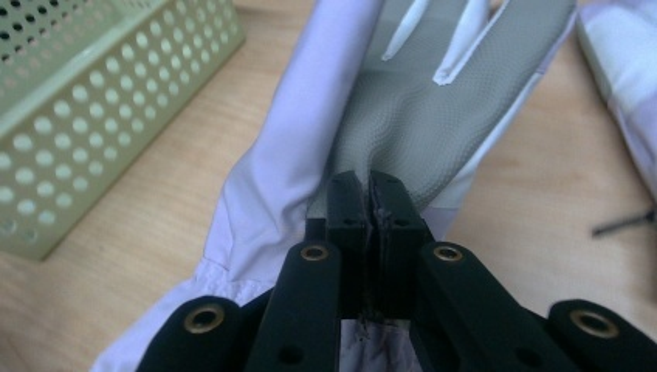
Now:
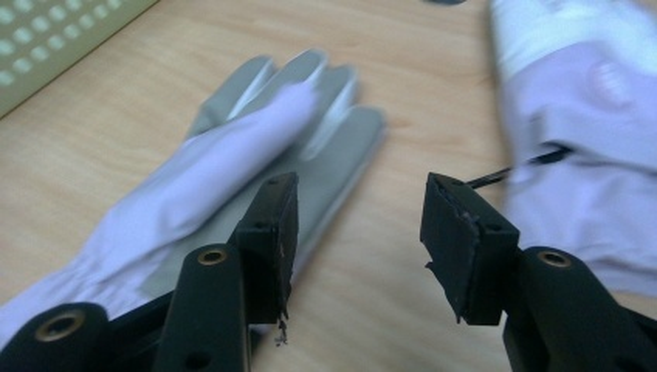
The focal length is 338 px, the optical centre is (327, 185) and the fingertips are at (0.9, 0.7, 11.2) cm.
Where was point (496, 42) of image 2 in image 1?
[602, 66]
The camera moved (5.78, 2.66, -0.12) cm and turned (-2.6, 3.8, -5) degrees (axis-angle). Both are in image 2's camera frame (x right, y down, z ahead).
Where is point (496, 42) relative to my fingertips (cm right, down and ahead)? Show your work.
In image 1: (602, 66)
Lens distortion: small
With the camera's turn undone = (602, 66) rotated by (2.6, -3.8, 5) degrees = (580, 78)
Parallax in x = 580 - 496 = 84 px
Pixels from centre = 580 - 327 = 253 px
Depth = (focal length * move right - pixels from centre * move ahead) / parallax = (338 * 5.78 - 253 * (-0.12)) / 84 = (1953.64 - (-30.36)) / 84 = 1984 / 84 = 23.6 cm
Right of the camera ≈ 11.9 cm
Down from the camera ≈ -10.1 cm
Offset = (right, down, depth) - fingertips = (11.9, -10.1, 23.6) - (0.9, 0.7, 11.2) = (11.0, -10.8, 12.4) cm
Between the fingers? no
